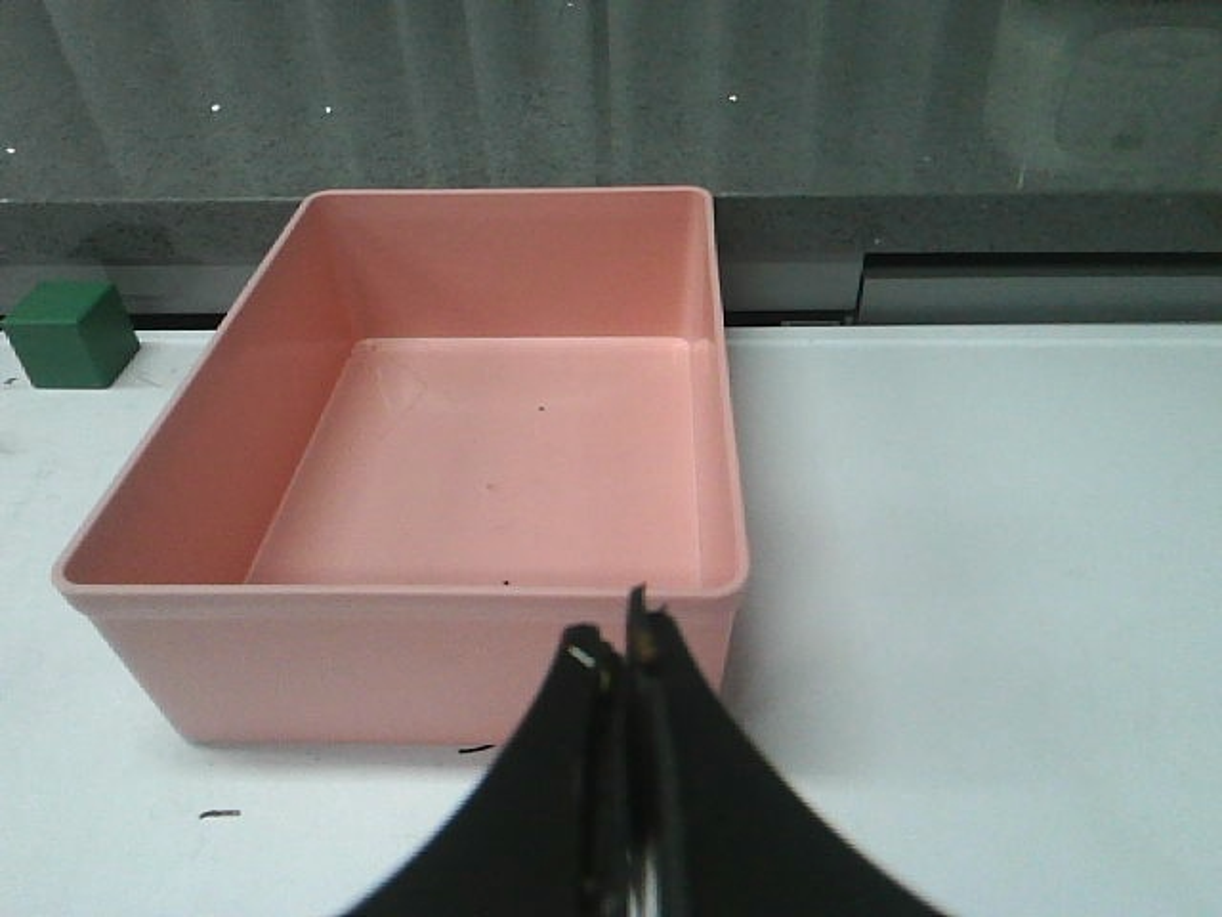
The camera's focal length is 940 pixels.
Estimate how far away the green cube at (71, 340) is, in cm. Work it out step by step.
True span ≈ 6.5 cm
Opposite edges: (71, 281), (71, 386)
Span in pixels = 386 - 281 = 105 px
Distance = focal length * true span / span in pixels = 940 * 6.5 / 105 = 58.2 cm
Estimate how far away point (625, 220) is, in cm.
55.6
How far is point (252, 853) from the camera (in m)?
0.35
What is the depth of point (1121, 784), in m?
0.36
